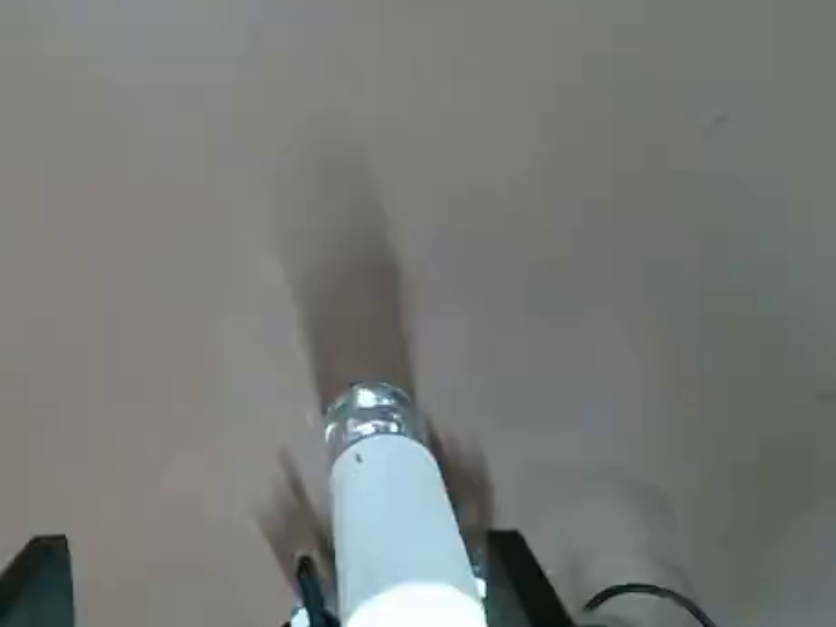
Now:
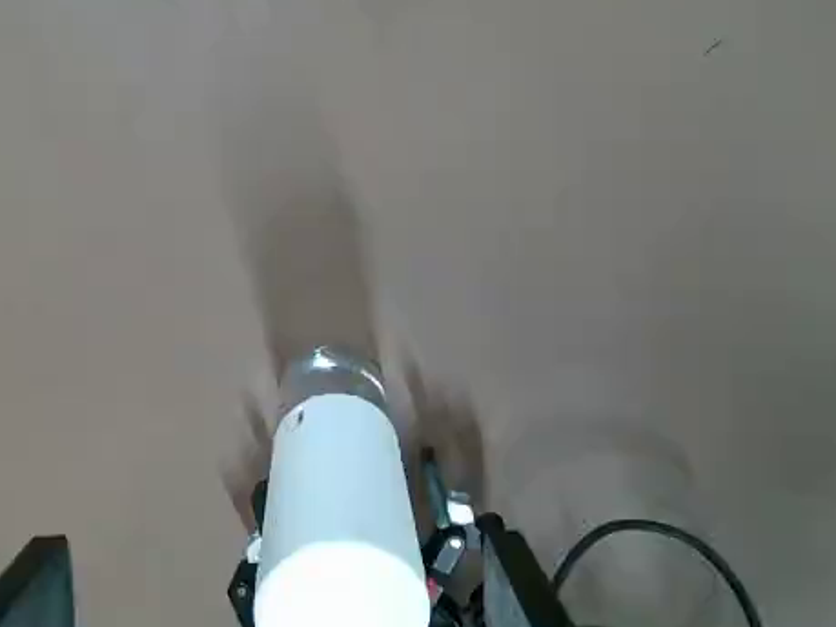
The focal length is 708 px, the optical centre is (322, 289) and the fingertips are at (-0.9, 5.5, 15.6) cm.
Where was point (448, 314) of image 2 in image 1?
[475, 362]
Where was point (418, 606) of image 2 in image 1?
out of view
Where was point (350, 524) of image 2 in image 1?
[417, 565]
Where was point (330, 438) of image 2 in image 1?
[387, 479]
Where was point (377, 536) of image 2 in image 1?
[445, 577]
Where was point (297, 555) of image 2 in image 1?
[378, 598]
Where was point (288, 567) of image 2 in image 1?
[370, 607]
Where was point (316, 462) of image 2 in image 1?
[377, 503]
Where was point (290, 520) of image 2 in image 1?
[365, 562]
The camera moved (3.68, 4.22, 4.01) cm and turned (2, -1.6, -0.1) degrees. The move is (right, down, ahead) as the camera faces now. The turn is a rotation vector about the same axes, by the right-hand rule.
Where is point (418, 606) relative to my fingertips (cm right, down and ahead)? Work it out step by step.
Same point in image 1: out of view, so can't triangulate
Depth ≈ 22.8 cm
Right of the camera = (x − centre x) × depth / focal length = (418 − 322) × 22.8 / 708 = 3.1 cm
Down from the camera = (y − centre y) × depth / focal length = (606 − 289) × 22.8 / 708 = 10.2 cm
Offset = (right, down, depth) − fingertips = (3.1, 10.2, 22.8) − (-0.9, 5.5, 15.6) = (4.0, 4.7, 7.2) cm
Would the fingertips close on that exact spot? no
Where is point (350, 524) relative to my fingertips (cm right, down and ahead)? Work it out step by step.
Same point in image 1: (417, 565)
Lens distortion: small
Without the rotation = (417, 565) rotated by (-2, 1.6, 0.1) degrees = (438, 595)
Disparity in x = 438 − 350 = 88 px
Pixels from centre = 438 − 322 = 116 px
Depth = (focal length × move right − pixels from centre × move ahead) / disparity = (708 × 3.68 − 116 × 4.01) / 88 = (2605.44 − 465.16) / 88 = 2140.28 / 88 = 24.3 cm
Right of the camera = (x − centre x) × depth / focal length = (350 − 322) × 24.3 / 708 = 1.0 cm
Down from the camera = (y − centre y) × depth / focal length = (524 − 289) × 24.3 / 708 = 8.1 cm
Offset = (right, down, depth) − fingertips = (1.0, 8.1, 24.3) − (-0.9, 5.5, 15.6) = (1.9, 2.6, 8.7) cm
Would the fingertips close on that exact spot? no
